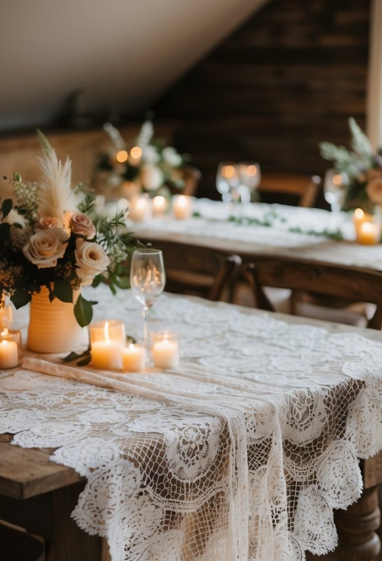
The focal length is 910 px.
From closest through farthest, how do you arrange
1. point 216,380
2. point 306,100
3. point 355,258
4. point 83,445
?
point 83,445
point 216,380
point 355,258
point 306,100

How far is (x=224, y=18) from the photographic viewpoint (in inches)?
236

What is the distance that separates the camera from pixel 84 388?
1.70 meters

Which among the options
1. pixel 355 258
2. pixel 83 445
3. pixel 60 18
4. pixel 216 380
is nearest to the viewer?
pixel 83 445

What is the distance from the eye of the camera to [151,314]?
2266 mm

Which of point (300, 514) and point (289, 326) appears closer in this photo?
point (300, 514)

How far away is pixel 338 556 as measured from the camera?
1803 mm

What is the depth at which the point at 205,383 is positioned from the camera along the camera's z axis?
1.71 meters

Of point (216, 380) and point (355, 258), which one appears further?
point (355, 258)

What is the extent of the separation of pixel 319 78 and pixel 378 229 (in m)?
2.75

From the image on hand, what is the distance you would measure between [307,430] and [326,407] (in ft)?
0.23

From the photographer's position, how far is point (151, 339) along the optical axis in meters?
1.87

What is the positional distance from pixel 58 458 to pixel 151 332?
60 cm

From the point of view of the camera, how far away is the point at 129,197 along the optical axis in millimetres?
4202

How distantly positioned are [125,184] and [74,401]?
2700mm

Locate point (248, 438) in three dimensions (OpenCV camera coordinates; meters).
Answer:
(0.10, 0.27, 1.52)

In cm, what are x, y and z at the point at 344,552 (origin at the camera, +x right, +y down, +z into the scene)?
(31, 55, 179)

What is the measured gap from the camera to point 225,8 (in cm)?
586

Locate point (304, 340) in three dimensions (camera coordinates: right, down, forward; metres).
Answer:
(0.25, 0.13, 2.00)

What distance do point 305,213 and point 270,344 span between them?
2155 millimetres

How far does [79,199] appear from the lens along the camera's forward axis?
200cm

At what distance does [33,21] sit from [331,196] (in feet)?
7.16

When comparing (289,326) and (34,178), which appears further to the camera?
(34,178)
